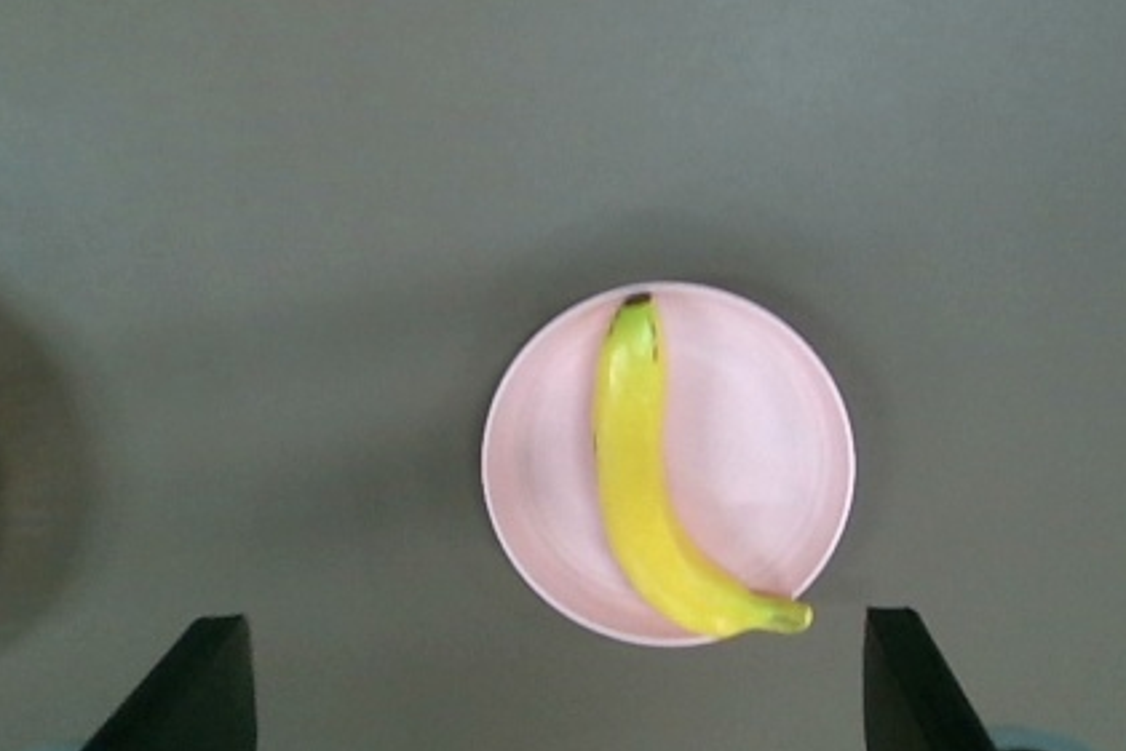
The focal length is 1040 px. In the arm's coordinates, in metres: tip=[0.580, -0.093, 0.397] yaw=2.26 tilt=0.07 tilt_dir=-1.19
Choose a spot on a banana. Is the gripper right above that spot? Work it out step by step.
Banana: pixel (648, 490)
Spot straight below the gripper: (649, 298)
Error right in the picture ≈ -0.002 m
Error up in the picture ≈ -0.101 m
Picture right, in the arm's axes = (cos(yaw), sin(yaw)) = (cos(2.26), sin(2.26)) = (-0.636, 0.772)
Picture up, in the arm's axes = (-sin(yaw), cos(yaw)) = (-0.772, -0.636)
Move = error right · picture right + error up · picture up = -0.002 · (-0.636, 0.772) + (-0.101) · (-0.772, -0.636) = (0.079, 0.063) m
New position = tip + move = (0.580, -0.093) + (0.079, 0.063) = (0.659, -0.030) m
Distance to move = √(0.079² + 0.063²) = 0.101 m
Lined up (within 0.02 m)? 0.101 ≥ 0.02, so no
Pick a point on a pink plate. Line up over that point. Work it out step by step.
Pink plate: pixel (787, 436)
Spot straight below the gripper: (649, 298)
Error right in the picture ≈ 0.073 m
Error up in the picture ≈ -0.078 m
Picture right, in the arm's axes = (cos(yaw), sin(yaw)) = (cos(2.26), sin(2.26)) = (-0.636, 0.772)
Picture up, in the arm's axes = (-sin(yaw), cos(yaw)) = (-0.772, -0.636)
Move = error right · picture right + error up · picture up = 0.073 · (-0.636, 0.772) + (-0.078) · (-0.772, -0.636) = (0.014, 0.106) m
New position = tip + move = (0.580, -0.093) + (0.014, 0.106) = (0.594, 0.013) m
Distance to move = √(0.014² + 0.106²) = 0.107 m
Lined up before moving (within 0.02 m)? 0.107 ≥ 0.02, so no
